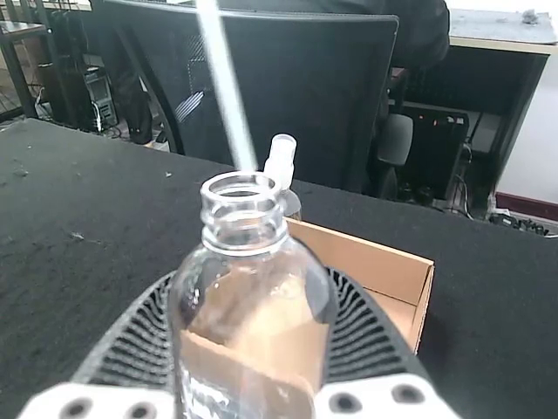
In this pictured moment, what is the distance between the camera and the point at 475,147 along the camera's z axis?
1.644 meters

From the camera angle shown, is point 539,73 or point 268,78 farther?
point 539,73

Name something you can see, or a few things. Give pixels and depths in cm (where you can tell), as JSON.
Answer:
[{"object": "clear bottle", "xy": [248, 289]}, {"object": "spray top fitted", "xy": [281, 161]}, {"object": "box", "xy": [384, 271], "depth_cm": 33.5}]

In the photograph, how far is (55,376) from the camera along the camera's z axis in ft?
0.951

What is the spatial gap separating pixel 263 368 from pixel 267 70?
53.4cm

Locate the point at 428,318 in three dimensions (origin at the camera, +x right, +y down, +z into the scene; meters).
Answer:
(0.127, 0.092, 0.328)

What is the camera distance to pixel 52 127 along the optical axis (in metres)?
0.627

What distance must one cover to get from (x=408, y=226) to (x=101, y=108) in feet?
6.737

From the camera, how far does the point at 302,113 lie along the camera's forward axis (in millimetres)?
621

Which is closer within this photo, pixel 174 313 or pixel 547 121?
pixel 174 313

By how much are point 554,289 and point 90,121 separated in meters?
2.219

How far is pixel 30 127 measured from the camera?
63.1 centimetres

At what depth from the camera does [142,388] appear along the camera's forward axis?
8.2 cm

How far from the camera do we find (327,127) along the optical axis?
0.630 m

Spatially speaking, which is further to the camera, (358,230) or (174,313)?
(358,230)

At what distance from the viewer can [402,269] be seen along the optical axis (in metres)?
0.326

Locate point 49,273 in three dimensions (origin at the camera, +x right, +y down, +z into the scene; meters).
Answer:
(-0.210, 0.063, 0.373)

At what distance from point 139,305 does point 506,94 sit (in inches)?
67.15
